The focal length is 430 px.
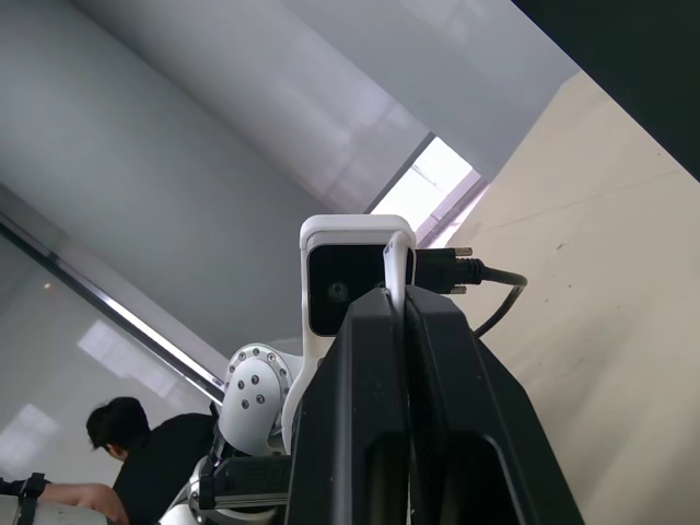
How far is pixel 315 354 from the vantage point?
0.18 m

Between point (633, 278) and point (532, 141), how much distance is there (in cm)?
45.6

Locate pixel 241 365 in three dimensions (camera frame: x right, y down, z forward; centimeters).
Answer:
(-6.5, 6.6, 26.1)

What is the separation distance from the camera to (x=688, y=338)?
0.21 meters

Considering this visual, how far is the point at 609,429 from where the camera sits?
21.0 cm

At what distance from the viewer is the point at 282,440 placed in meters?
0.26

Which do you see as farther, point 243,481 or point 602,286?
point 602,286

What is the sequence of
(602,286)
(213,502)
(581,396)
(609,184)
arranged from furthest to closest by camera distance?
(609,184), (602,286), (581,396), (213,502)

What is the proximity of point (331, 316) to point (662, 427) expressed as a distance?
0.508ft

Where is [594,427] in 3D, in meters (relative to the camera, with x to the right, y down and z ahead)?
(0.127, 0.087, 0.218)

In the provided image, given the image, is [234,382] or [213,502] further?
[234,382]

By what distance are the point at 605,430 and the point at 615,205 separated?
0.21 meters

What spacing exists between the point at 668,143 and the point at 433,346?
0.534ft

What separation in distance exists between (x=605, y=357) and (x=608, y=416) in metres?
0.04

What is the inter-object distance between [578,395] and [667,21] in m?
0.19

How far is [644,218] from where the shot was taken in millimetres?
306

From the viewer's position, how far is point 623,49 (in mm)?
160

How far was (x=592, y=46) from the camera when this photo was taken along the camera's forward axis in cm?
16.0

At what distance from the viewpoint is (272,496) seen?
156 millimetres

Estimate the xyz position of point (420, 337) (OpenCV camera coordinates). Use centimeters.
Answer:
(1.2, 1.3, 7.0)

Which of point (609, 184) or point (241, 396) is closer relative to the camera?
point (241, 396)

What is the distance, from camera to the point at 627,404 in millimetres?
211

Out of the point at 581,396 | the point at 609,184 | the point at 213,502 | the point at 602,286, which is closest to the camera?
the point at 213,502
